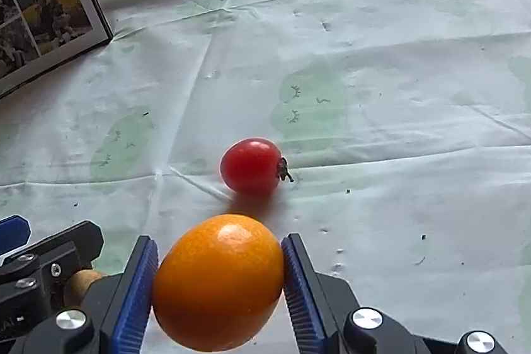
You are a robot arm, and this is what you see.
[request] Quick one: is the orange located at (x=216, y=286) farther from the lens than the red cherry tomato located at (x=252, y=167), or closer?
[reply] Closer
[request] The red cherry tomato located at (x=252, y=167) narrower than 0.01 metres?
[reply] No
[request] To get the red cherry tomato located at (x=252, y=167) to the orange located at (x=216, y=286), which way does it have to go in the frame: down or up?
[reply] Down
